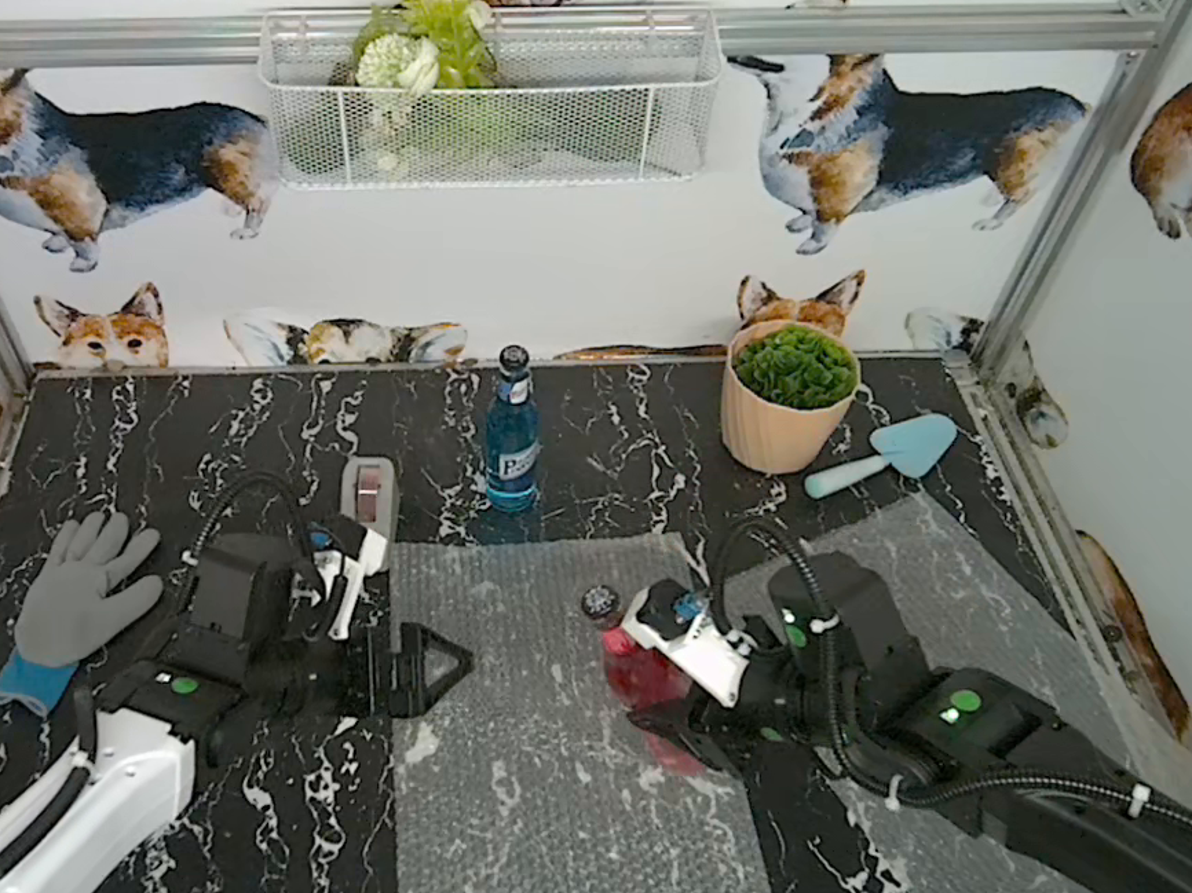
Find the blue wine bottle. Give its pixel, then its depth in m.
(514, 423), 1.008 m
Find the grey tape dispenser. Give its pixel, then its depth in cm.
(369, 490), 104.5 cm
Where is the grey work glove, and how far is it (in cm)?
(88, 588), 103.1 cm
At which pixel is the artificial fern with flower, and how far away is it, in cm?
(424, 66), 82.8 cm
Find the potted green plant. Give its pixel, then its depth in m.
(790, 387), 1.064 m
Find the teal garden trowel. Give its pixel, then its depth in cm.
(916, 446), 115.7 cm
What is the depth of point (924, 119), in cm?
104.7
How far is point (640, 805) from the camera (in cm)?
89.5
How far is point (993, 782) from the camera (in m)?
0.545
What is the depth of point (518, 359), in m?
0.955
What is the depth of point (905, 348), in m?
1.286
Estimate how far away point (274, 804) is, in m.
0.903
